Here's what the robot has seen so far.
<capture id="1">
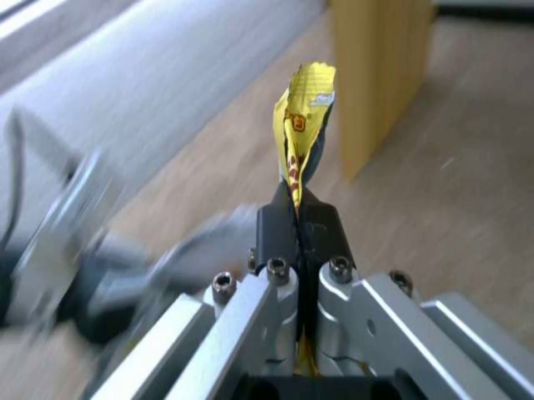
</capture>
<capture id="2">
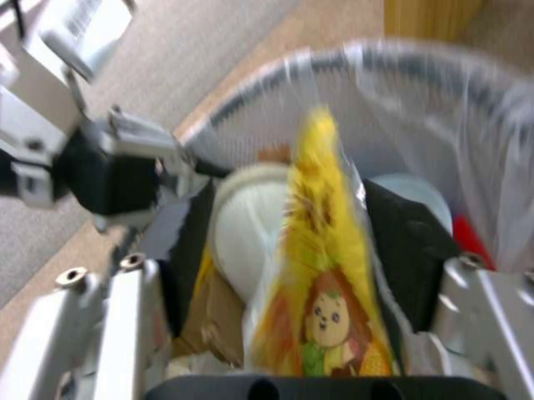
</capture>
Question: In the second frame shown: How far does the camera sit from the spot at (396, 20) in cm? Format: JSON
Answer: {"estimate_cm": 47.3}

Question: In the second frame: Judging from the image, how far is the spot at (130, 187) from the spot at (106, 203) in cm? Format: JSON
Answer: {"estimate_cm": 1.5}

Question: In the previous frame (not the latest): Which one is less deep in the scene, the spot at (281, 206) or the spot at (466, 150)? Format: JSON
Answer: {"estimate": "spot at (281, 206)"}

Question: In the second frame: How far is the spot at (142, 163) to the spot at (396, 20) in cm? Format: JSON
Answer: {"estimate_cm": 49.0}

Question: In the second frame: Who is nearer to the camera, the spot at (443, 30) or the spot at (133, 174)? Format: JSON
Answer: {"estimate": "spot at (133, 174)"}

